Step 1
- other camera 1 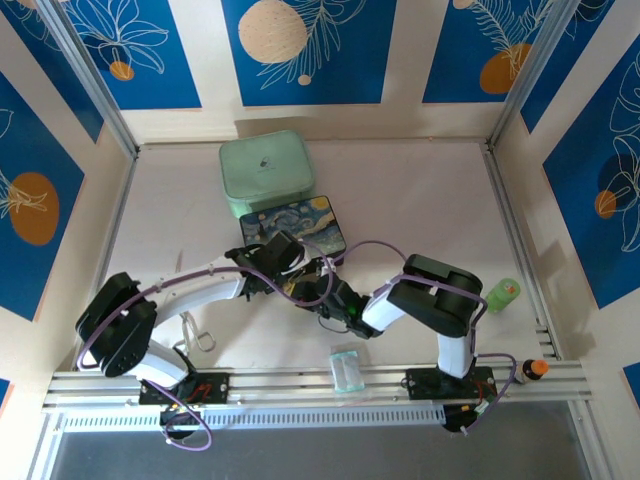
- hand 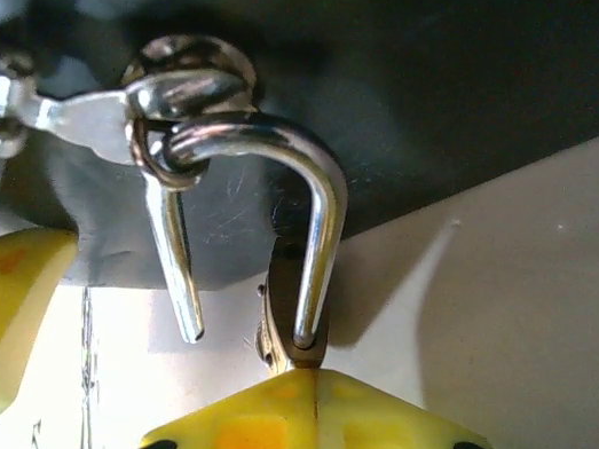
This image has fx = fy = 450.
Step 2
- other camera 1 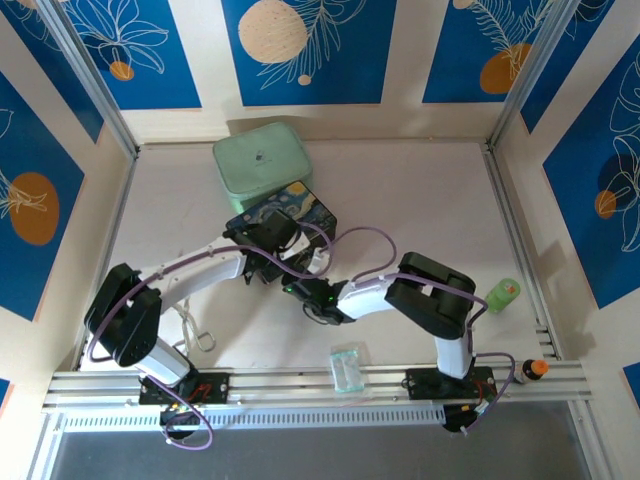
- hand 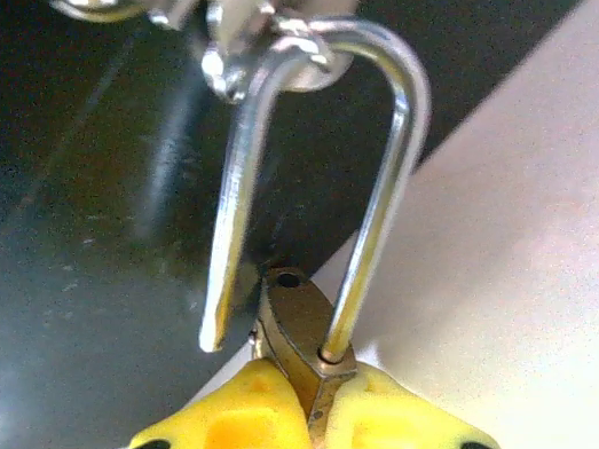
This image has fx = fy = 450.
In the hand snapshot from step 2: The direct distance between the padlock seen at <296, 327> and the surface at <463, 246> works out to 0.039 m.
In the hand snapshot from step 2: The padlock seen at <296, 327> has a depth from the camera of 0.089 m.
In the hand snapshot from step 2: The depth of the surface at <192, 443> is 0.063 m.
